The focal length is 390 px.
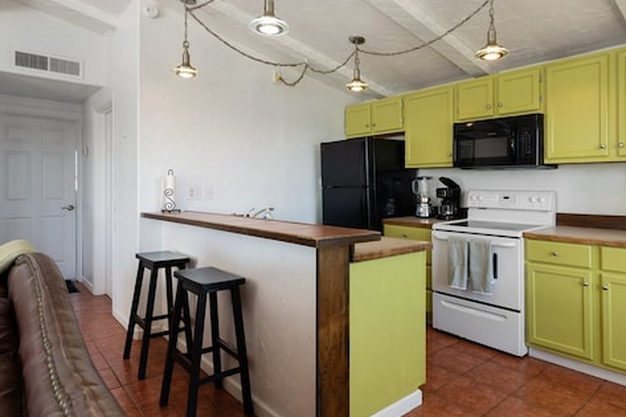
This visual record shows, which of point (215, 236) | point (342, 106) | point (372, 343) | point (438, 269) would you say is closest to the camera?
point (372, 343)

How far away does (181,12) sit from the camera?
3.37m

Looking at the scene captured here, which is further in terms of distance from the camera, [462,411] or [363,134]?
[363,134]

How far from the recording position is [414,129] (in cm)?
377

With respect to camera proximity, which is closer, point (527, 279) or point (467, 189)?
point (527, 279)

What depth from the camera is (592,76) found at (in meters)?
2.50

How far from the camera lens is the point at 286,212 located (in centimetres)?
424

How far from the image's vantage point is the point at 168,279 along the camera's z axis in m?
2.86

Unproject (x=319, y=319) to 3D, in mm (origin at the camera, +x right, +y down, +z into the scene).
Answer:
(36, 474, 1732)

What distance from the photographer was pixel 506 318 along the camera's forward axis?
8.98 ft

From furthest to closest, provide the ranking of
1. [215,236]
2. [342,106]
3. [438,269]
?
[342,106], [438,269], [215,236]

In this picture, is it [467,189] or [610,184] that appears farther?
[467,189]

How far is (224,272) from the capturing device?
234cm

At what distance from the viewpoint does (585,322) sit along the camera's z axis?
238 centimetres

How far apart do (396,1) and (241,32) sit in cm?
161

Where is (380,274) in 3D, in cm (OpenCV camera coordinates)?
(34, 33, 197)

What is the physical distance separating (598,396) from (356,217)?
91.0 inches

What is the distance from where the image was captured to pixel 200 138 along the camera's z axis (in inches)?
141

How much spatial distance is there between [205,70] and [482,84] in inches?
95.9

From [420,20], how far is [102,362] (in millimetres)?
3304

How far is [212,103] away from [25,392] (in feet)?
10.2

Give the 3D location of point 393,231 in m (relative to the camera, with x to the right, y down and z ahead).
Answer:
(0.77, 0.21, 3.68)

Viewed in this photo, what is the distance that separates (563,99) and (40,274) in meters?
3.17
